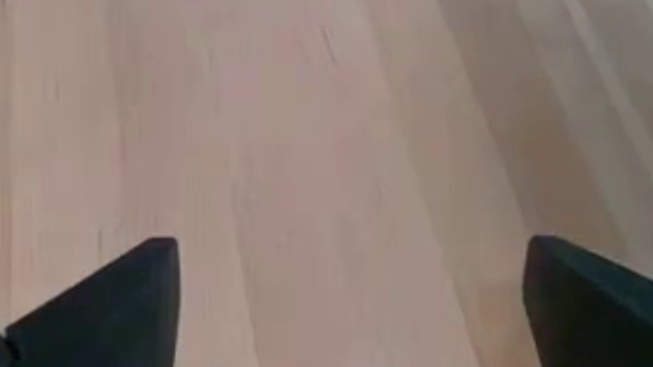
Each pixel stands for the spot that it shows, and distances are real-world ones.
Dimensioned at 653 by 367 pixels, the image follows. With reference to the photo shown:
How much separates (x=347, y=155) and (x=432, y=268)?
68mm

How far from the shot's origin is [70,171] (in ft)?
1.083

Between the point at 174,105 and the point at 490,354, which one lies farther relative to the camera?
the point at 174,105

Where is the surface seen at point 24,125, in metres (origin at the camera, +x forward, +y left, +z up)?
(0.337, 0.139, 0.027)

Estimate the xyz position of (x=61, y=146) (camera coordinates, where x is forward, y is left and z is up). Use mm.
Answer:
(335, 121, 17)

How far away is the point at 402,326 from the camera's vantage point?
1.074 feet

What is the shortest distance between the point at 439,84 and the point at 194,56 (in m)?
0.131

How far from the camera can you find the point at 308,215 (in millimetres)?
345

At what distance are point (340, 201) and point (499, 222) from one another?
79 millimetres

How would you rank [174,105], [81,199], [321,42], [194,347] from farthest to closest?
[321,42], [174,105], [81,199], [194,347]

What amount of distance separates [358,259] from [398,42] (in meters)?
0.137

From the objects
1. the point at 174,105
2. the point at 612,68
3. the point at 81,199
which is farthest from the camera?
the point at 612,68

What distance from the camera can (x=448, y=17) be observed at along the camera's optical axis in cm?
43.3

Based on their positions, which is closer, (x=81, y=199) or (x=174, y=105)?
(x=81, y=199)

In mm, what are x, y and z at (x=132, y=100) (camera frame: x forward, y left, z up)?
(356, 94, 40)

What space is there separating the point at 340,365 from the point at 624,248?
0.159 m

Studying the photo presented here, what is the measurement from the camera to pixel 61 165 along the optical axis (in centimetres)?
33.1

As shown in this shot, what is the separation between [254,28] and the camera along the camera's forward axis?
0.396 m

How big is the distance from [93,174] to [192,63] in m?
0.080

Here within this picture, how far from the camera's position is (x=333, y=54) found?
400mm

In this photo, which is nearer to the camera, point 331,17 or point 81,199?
point 81,199

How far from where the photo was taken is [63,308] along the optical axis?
3.14 inches

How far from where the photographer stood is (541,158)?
15.46 inches
